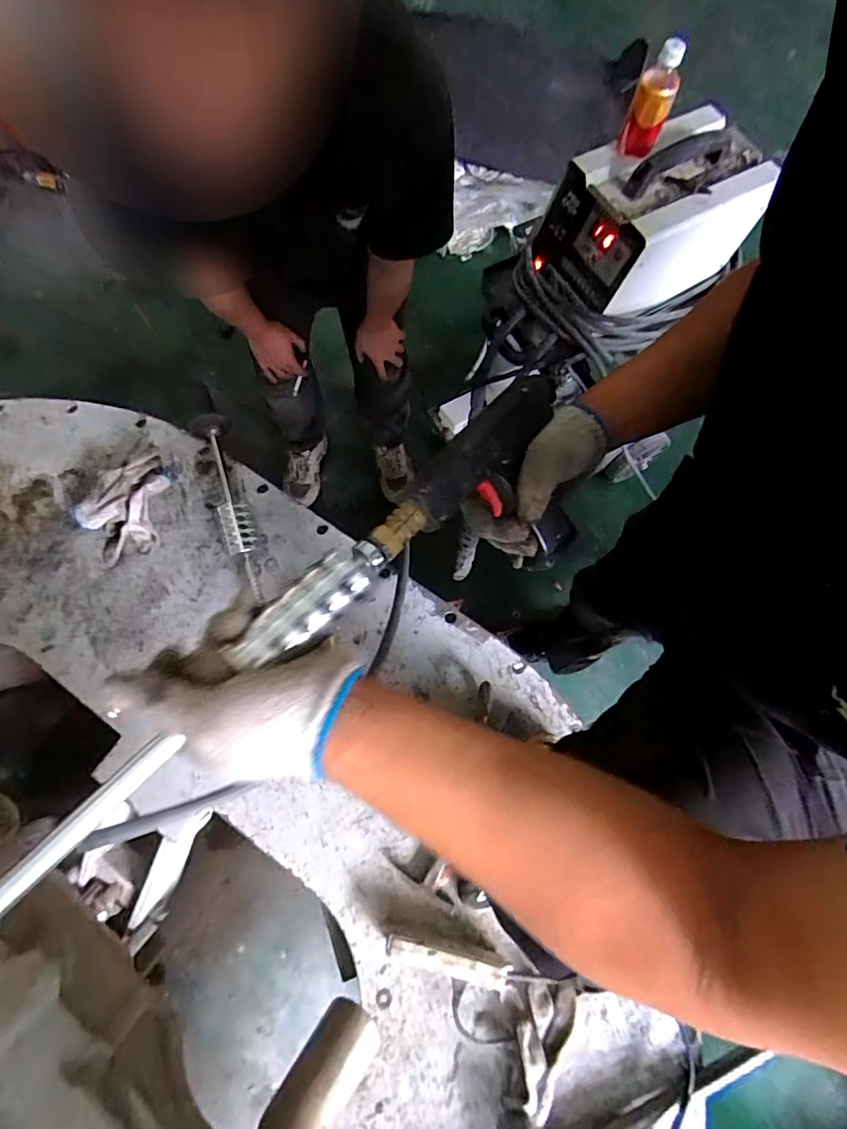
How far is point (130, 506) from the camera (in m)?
0.92
